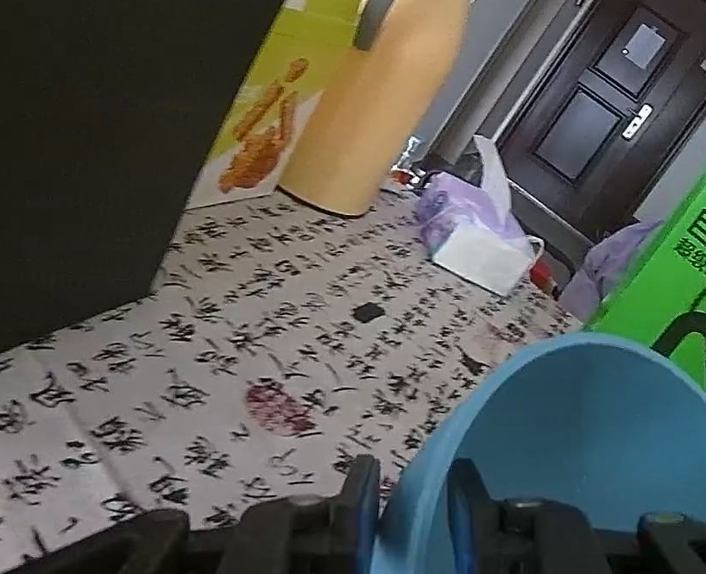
**i need the depth for the surface at <8, 343>
Tell me briefly.**
299 mm from the camera.

**Say the depth of the surface at <502, 426>. Tell me briefly.**
Maybe 194 mm.

**Of the two, the surface at <355, 36> and the surface at <31, 53>, which one is farther back? Answer in a sentence.**
That's the surface at <355, 36>.

**What distance separates the surface at <657, 341> from the surface at <31, 53>? Tell me briefly.**
Roughly 620 mm.

**depth check: the surface at <24, 111> beyond the surface at <657, 341>? Write 1 for yes and 0 for no.**
0

**Q: distance between the surface at <286, 109> and the surface at <8, 343>? Tell me briefly.**
Roughly 317 mm.

**Checking: how far is the surface at <286, 109> from my camera right now? Answer in a sentence.**
Its depth is about 532 mm.

